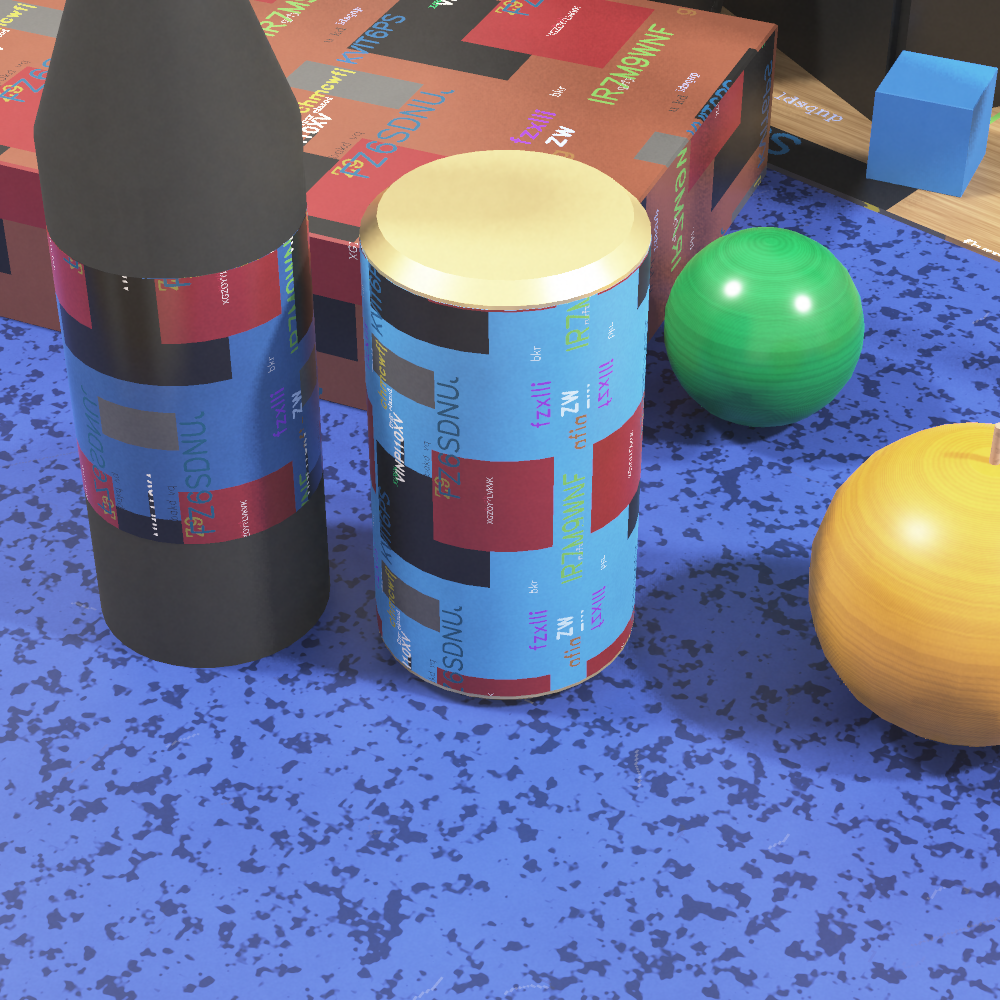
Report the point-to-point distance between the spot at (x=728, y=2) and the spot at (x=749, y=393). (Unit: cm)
29.3 cm
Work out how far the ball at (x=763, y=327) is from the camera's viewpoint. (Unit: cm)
60.8 cm
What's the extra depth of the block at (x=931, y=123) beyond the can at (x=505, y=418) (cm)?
23.9 cm
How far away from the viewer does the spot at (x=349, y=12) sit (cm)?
73.5 cm
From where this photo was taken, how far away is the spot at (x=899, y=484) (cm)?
51.3 cm
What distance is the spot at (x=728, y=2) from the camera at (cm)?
86.0 cm
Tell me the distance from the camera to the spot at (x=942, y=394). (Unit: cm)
65.9 cm
